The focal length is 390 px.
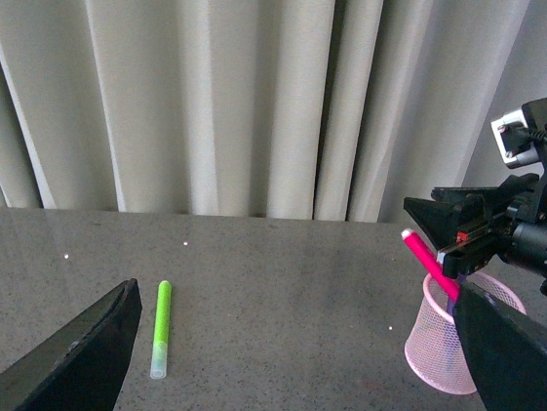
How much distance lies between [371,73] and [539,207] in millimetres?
354

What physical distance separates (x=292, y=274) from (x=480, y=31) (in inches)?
16.24

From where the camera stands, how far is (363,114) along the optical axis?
1.955ft

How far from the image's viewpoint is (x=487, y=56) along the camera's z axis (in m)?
0.536

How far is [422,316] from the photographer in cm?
39.5

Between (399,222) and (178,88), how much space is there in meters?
0.441

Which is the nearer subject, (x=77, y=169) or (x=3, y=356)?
(x=3, y=356)

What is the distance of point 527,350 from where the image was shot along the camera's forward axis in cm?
7.7

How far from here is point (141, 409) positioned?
1.156 ft

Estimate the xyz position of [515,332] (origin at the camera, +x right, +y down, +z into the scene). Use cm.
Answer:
(4.9, 2.6, 8.0)

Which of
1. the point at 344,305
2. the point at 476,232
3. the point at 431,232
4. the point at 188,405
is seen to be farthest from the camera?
the point at 344,305

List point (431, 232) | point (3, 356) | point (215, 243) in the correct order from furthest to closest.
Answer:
point (215, 243) > point (3, 356) > point (431, 232)

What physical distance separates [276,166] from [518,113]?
39.2 cm

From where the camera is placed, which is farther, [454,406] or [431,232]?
[454,406]

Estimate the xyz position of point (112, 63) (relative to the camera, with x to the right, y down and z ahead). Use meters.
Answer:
(-0.219, -0.192, 0.522)

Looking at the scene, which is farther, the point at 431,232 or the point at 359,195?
the point at 359,195

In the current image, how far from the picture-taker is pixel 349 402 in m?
0.378

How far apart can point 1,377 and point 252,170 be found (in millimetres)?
590

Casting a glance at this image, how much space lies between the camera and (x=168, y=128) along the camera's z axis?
610 millimetres

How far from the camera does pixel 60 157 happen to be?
1.992ft

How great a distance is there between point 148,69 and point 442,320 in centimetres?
48.8

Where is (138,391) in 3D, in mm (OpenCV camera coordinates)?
(-131, 181, 368)

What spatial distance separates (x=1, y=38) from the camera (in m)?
0.489
